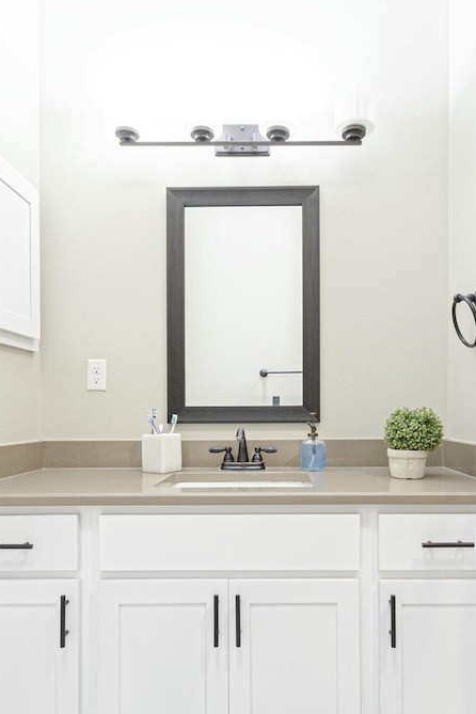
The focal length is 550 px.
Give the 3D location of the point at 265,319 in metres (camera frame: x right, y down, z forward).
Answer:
(0.10, -0.13, 1.97)

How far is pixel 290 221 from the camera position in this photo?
6.58 ft

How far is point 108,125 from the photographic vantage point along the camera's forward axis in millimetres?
2013

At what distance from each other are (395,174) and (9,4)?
1376 millimetres

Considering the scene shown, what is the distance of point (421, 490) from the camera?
1430 mm

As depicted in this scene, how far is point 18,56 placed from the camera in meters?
1.91

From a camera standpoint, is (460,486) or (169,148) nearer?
(460,486)

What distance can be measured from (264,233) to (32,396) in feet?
3.26

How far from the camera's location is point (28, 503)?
1364 millimetres

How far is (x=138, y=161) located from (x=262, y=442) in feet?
3.56

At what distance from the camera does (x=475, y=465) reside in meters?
1.68

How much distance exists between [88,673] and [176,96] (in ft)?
6.12

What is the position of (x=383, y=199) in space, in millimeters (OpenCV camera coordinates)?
(514, -552, 2021)

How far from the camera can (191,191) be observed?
79.1 inches

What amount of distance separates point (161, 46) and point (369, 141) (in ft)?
2.65

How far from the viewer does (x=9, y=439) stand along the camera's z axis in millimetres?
1748

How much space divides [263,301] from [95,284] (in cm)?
60

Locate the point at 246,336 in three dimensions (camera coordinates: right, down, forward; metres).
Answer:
(0.03, -0.07, 1.97)

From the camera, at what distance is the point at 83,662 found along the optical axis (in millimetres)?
1336

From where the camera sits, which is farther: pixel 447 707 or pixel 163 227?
pixel 163 227

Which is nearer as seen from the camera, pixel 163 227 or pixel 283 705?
pixel 283 705
